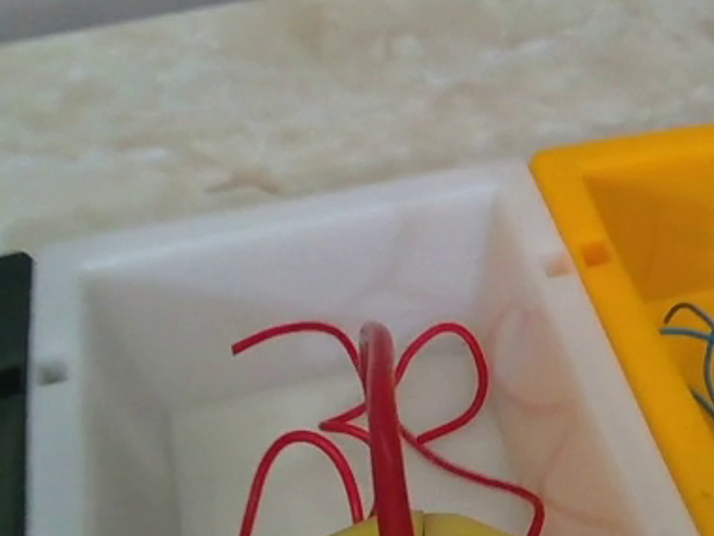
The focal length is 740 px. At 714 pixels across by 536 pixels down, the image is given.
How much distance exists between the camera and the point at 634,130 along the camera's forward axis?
11.73 inches

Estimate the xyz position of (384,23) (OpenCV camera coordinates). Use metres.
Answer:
(0.013, -0.113, 0.343)

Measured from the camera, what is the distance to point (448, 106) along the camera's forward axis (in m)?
0.31

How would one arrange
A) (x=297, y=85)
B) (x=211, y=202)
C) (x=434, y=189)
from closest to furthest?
1. (x=434, y=189)
2. (x=211, y=202)
3. (x=297, y=85)

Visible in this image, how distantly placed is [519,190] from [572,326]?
3.9 cm

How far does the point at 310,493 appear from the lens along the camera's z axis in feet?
0.71

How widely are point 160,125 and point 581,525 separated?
0.23 meters

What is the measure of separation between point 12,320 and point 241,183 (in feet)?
0.45

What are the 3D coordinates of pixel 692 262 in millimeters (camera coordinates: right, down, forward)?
(107, -2, 228)

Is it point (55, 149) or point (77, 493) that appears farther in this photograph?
point (55, 149)

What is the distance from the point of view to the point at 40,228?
0.926 feet

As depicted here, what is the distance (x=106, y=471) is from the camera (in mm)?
157

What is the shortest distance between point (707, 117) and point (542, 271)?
181mm

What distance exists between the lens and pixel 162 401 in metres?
0.22

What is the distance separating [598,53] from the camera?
0.33 meters

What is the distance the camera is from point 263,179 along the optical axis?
291 millimetres

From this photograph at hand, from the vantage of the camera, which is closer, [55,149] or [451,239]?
[451,239]

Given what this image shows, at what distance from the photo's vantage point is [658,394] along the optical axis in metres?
0.15

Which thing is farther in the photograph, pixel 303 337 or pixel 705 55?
pixel 705 55

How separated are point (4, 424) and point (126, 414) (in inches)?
1.42

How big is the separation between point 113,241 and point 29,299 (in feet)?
0.07

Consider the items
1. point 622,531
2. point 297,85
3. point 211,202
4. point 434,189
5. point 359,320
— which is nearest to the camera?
point 622,531

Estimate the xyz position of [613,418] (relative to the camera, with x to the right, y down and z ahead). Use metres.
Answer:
(0.052, 0.030, 0.145)
